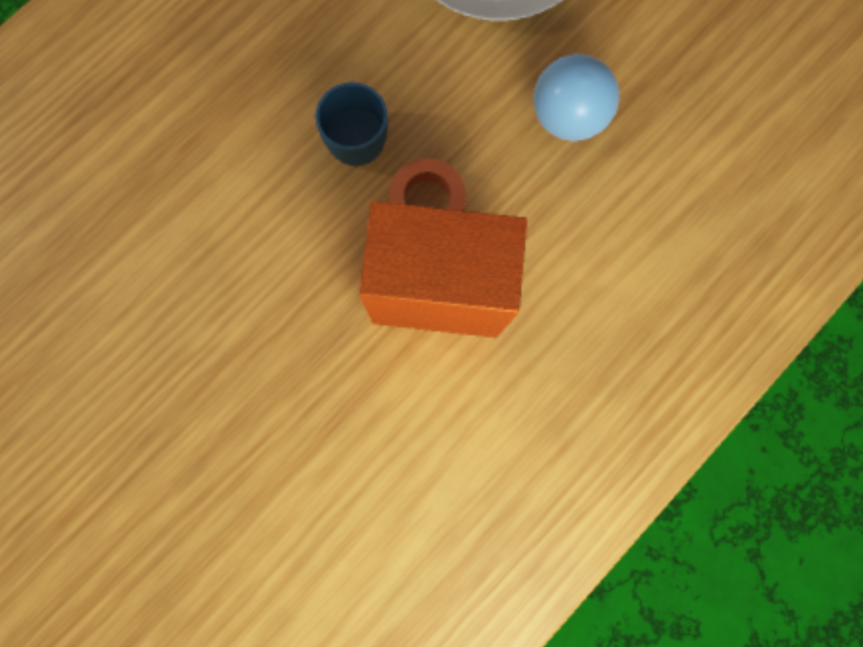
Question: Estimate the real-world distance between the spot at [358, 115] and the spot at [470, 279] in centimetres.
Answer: 19cm

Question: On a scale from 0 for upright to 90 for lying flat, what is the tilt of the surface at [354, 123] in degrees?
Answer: 90 degrees

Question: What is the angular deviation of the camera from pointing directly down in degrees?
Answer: 8 degrees

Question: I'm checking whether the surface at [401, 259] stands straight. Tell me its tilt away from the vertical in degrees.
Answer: 90 degrees

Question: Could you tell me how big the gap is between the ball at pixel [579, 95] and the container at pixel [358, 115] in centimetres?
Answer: 10cm

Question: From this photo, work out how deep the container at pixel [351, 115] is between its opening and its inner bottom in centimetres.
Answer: 3cm

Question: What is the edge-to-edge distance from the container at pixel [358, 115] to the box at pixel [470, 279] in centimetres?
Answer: 6cm

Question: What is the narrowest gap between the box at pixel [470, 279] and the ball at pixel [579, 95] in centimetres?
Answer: 9cm

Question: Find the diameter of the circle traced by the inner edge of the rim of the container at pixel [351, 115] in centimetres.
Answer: 4cm

